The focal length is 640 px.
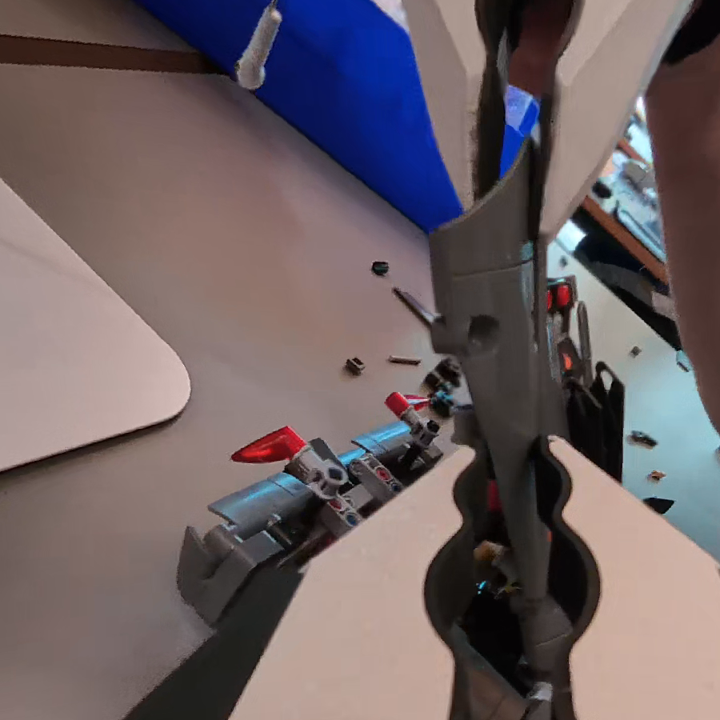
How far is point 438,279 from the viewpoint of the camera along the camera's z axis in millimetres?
125

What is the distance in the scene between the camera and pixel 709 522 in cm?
44.8

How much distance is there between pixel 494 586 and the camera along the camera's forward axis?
0.17 meters

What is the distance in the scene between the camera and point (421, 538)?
9.8 centimetres

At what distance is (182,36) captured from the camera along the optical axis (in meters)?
0.55

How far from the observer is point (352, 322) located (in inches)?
15.00

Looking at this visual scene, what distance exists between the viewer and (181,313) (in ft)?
1.02
